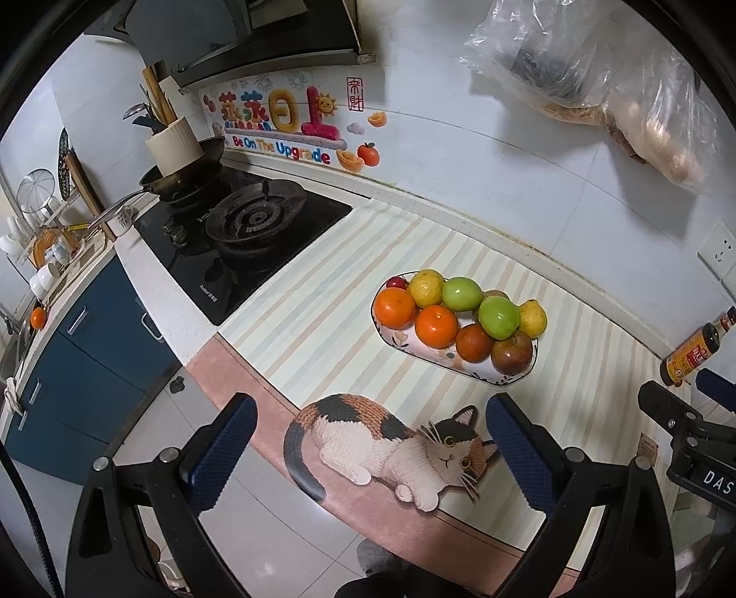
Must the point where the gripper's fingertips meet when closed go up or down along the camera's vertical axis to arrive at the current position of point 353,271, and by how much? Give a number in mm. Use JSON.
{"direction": "up", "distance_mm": 109}

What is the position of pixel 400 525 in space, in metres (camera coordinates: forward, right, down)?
(0.279, 0.038, 0.266)

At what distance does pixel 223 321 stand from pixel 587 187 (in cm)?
66.4

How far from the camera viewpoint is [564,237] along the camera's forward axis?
16.32 inches

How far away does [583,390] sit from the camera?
1.178ft

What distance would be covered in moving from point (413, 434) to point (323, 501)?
0.150 m

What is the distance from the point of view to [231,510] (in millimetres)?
847

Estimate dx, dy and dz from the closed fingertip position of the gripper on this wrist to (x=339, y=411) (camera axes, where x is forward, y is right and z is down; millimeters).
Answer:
(239, -42, 101)

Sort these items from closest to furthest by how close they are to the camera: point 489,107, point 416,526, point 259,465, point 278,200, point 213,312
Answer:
point 416,526, point 489,107, point 213,312, point 278,200, point 259,465

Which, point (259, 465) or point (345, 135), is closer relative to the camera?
point (345, 135)

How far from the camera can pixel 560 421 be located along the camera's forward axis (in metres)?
0.337

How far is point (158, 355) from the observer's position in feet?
3.382

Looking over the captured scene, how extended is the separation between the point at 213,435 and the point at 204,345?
0.421m

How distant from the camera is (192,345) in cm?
43.1

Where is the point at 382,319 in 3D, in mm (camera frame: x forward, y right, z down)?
(403, 17, 9)

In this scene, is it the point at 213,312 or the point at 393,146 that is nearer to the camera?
the point at 213,312

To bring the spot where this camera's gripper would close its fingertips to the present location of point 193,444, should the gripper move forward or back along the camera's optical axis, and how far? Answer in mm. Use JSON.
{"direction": "back", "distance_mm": 57}

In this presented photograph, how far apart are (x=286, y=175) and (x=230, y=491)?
3.953 feet

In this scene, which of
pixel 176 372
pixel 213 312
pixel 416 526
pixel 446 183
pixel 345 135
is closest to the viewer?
pixel 416 526

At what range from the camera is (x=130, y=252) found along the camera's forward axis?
601 mm

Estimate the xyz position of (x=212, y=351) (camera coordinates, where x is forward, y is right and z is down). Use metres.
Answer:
(0.424, -0.267, 0.066)

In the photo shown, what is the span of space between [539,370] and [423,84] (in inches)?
20.45

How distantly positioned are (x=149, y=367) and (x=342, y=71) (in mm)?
1360

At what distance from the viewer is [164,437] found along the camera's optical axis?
99.8 centimetres

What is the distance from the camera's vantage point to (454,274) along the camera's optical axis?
1.639 feet

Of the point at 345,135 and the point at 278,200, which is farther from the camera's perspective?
the point at 278,200

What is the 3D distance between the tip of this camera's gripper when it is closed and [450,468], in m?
0.274
